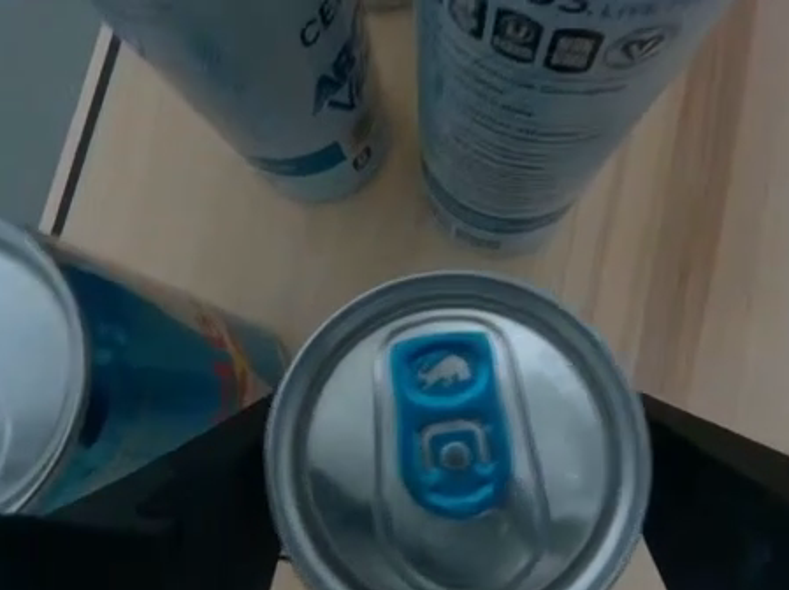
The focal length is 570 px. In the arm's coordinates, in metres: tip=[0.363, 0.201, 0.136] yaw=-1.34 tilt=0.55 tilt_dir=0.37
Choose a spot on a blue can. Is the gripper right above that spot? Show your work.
Blue can: at (456, 446)
Spot straight below the gripper: (474, 421)
Gap right in the picture ≈ -0.002 m
Gap up in the picture ≈ -0.005 m
Picture right, in the arm's axes = (cos(yaw), sin(yaw)) = (cos(-1.34), sin(-1.34)) = (0.229, -0.973)
Picture up, in the arm's axes = (-sin(yaw), cos(yaw)) = (0.973, 0.229)
Move = gap right · picture right + gap up · picture up = -0.002 · (0.229, -0.973) + (-0.005) · (0.973, 0.229) = (-0.005, 0.001) m
New position = tip + move = (0.363, 0.201) + (-0.005, 0.001) = (0.358, 0.202) m
Distance to move = √((-0.005)² + 0.001²) = 0.005 m
Lined up (within 0.02 m)? 0.005 < 0.02, so yes
